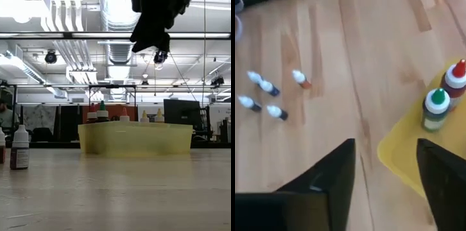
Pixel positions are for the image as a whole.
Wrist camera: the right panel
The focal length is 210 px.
Input: Relative to my gripper, is the upright red-capped at <457, 74> on the left or the right?
Output: Looks like right.
Input: Measured only along the gripper's pointing direction, how far away from the fingertips is the upright red-capped at <457, 74>, in mm? No need to be exact.
Output: 154 millimeters along the approach axis.
